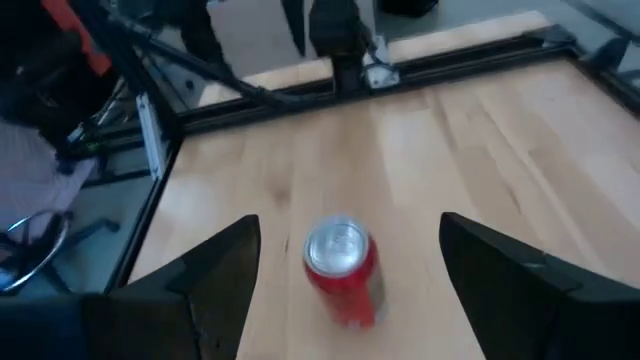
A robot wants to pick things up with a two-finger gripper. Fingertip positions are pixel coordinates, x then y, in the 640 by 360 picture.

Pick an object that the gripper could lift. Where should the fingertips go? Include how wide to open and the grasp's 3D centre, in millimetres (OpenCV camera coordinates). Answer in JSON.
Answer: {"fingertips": [[297, 282], [387, 246]], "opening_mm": 85, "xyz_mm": [21, 73, 283]}

